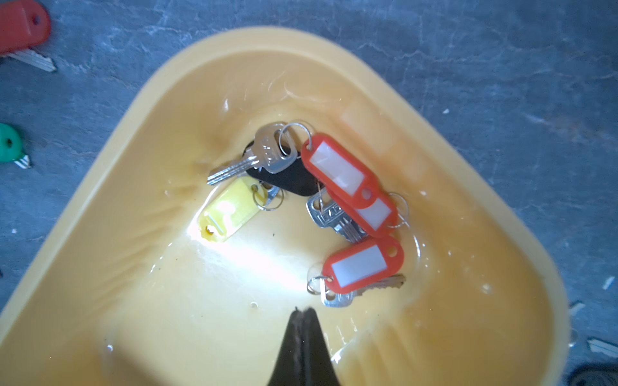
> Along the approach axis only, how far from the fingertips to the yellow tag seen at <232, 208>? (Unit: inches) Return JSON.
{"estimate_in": 2.0}
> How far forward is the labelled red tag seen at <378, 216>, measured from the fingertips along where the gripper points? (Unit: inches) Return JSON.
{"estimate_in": 1.6}
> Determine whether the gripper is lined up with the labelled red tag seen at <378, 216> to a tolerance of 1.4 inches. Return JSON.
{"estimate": false}
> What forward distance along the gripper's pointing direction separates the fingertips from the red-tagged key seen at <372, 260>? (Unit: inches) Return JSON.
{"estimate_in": 1.3}
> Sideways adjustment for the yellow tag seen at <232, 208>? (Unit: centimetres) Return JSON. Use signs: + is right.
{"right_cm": -4.3}
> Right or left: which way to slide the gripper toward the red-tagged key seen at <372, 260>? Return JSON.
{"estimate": "right"}
